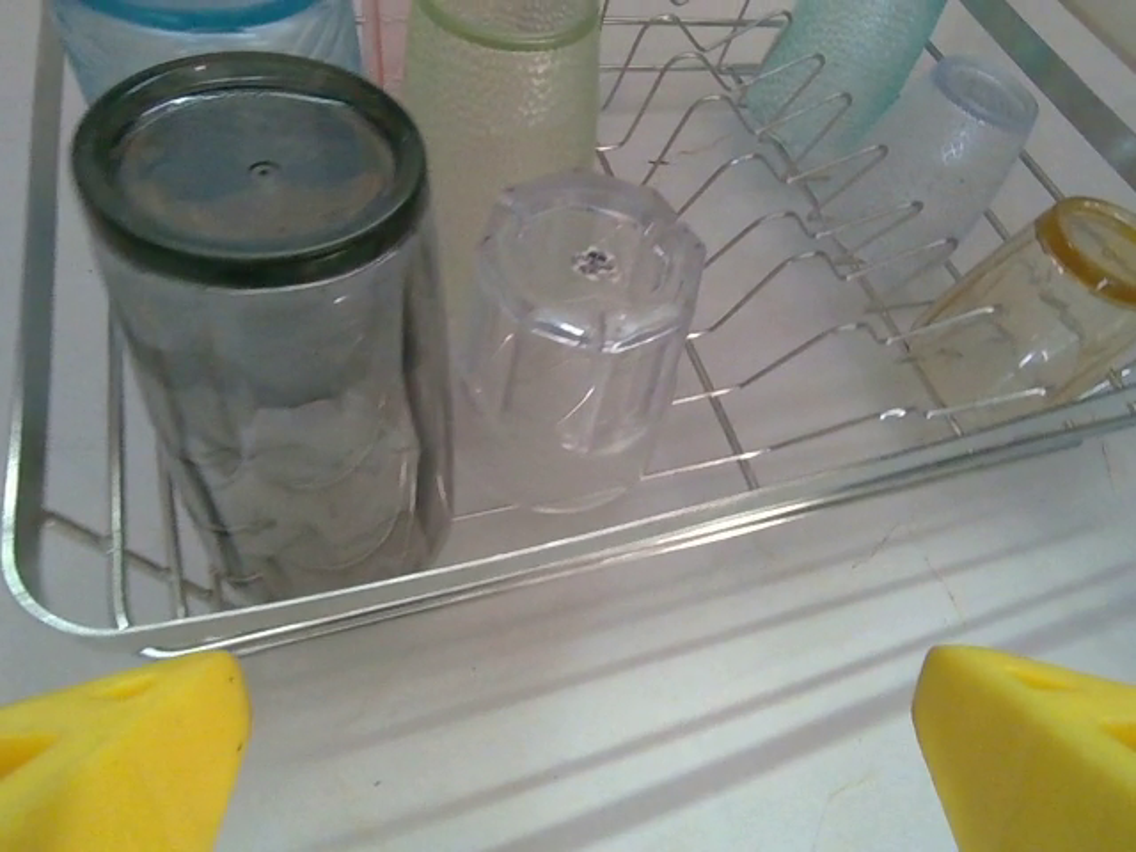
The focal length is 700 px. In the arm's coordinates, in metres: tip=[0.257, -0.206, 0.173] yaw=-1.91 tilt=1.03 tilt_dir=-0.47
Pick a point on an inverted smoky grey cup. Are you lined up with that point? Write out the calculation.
Inverted smoky grey cup: at (267, 338)
Going straight down, the gripper lands at: (479, 793)
Gap right in the image ≈ -0.054 m
Gap up in the image ≈ 0.059 m
Image right, in the arm's axes = (cos(yaw), sin(yaw)) = (cos(-1.91), sin(-1.91)) = (-0.333, -0.943)
Image up, in the arm's axes = (-sin(yaw), cos(yaw)) = (0.943, -0.333)
Move = gap right × image right + gap up × image up = -0.054 × (-0.333, -0.943) + 0.059 × (0.943, -0.333) = (0.074, 0.031) m
Goal = tip + move = (0.257, -0.206) + (0.074, 0.031) = (0.331, -0.175) m
Distance to move = √(0.074² + 0.031²) = 0.080 m
Lined up (within 0.02 m)? 0.080 ≥ 0.02, so no
